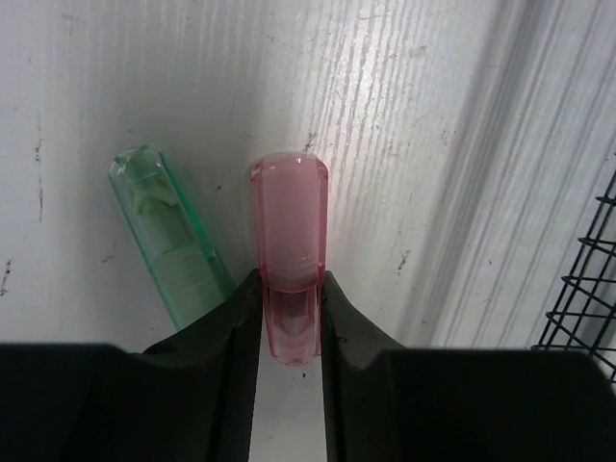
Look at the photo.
I'm curious how wide the pink cap is.
(A) 2.5 cm (B) 5.1 cm
Answer:
(A)
Can you tell how far the pink cap is from the camera?
(A) 20.1 cm (B) 13.2 cm (C) 30.5 cm
Answer:
(B)
What's the span of the pink cap along its longest direction?
(A) 4.1 cm (B) 2.0 cm (C) 8.4 cm (D) 17.3 cm
Answer:
(C)
